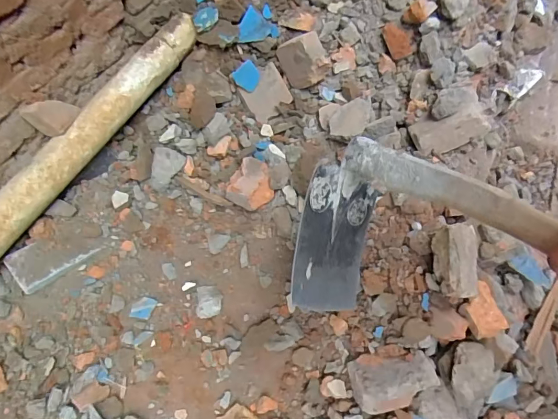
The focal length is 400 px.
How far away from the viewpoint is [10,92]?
0.666m

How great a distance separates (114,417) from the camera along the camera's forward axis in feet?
2.225

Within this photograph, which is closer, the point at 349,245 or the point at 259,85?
the point at 349,245

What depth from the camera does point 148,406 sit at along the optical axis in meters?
0.706

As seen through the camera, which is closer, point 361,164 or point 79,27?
point 361,164

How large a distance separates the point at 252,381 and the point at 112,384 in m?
0.251

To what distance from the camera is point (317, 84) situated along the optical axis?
0.925 meters

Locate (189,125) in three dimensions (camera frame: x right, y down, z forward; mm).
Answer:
(-206, -191, 907)

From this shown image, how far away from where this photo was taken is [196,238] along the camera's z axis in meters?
0.840

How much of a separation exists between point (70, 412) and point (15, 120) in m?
0.511

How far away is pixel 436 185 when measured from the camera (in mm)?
519

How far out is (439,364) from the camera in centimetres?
68.6

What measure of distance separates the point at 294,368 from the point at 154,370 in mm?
260

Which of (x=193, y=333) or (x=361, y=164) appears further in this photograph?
(x=193, y=333)

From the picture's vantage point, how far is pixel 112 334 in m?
0.740

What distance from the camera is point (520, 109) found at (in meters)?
1.135

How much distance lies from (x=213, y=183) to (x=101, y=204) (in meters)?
0.240

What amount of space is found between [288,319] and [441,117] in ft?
1.661

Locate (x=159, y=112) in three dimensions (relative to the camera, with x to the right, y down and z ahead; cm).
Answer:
(-27.0, -21.9, 89.8)

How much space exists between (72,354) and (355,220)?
0.571 m

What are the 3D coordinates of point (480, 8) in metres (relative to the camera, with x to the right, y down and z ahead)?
(0.476, -0.473, 0.944)

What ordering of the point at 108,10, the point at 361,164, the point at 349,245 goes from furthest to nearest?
the point at 108,10
the point at 349,245
the point at 361,164

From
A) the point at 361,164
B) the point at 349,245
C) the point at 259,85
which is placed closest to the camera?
the point at 361,164
